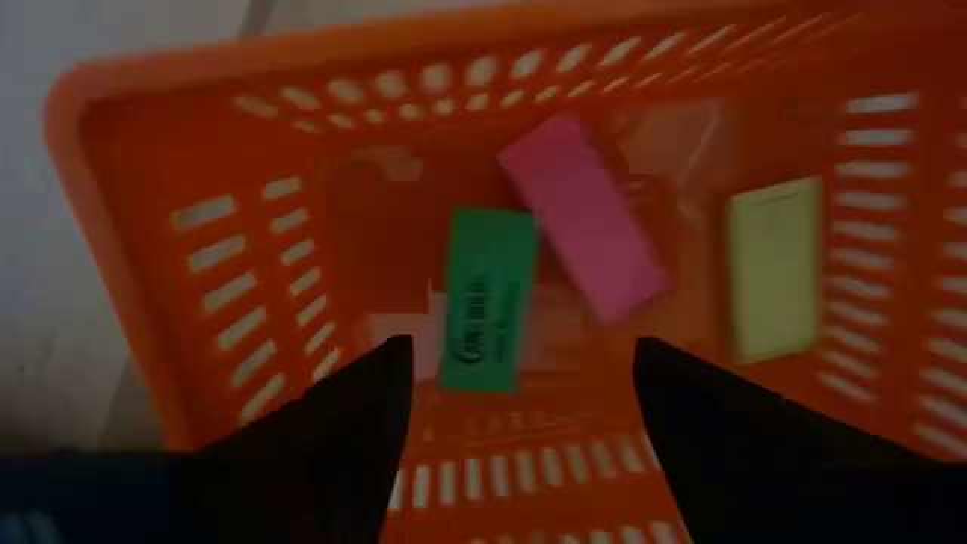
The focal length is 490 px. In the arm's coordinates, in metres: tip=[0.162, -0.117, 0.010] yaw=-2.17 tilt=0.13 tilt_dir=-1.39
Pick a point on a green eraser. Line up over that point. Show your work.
Green eraser: pixel (491, 233)
Where the gripper would land: (521, 337)
Error right in the image: about -0.008 m
Error up in the image: about 0.027 m
Image right, in the arm's axes = (cos(yaw), sin(yaw)) = (cos(-2.17), sin(-2.17)) = (-0.564, -0.826)
Image up, in the arm's axes = (-sin(yaw), cos(yaw)) = (0.826, -0.564)
Move = error right * image right + error up * image up = -0.008 * (-0.564, -0.826) + 0.027 * (0.826, -0.564) = (0.027, -0.009) m
Target = tip + move = (0.162, -0.117) + (0.027, -0.009) = (0.189, -0.126) m
Length of the move = sqrt(0.027^2 + (-0.009)^2) = 0.028 m
Lined up to begin with (within 0.02 m)? 0.028 >= 0.02, so no
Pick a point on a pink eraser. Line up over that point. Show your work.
Pink eraser: pixel (552, 163)
Where the gripper would land: (521, 337)
Error right in the image: about 0.006 m
Error up in the image: about 0.043 m
Image right, in the arm's axes = (cos(yaw), sin(yaw)) = (cos(-2.17), sin(-2.17)) = (-0.564, -0.826)
Image up, in the arm's axes = (-sin(yaw), cos(yaw)) = (0.826, -0.564)
Move = error right * image right + error up * image up = 0.006 * (-0.564, -0.826) + 0.043 * (0.826, -0.564) = (0.032, -0.029) m
Target = tip + move = (0.162, -0.117) + (0.032, -0.029) = (0.194, -0.146) m
Length of the move = sqrt(0.032^2 + (-0.029)^2) = 0.043 m
Lined up to begin with (within 0.02 m)? 0.043 >= 0.02, so no
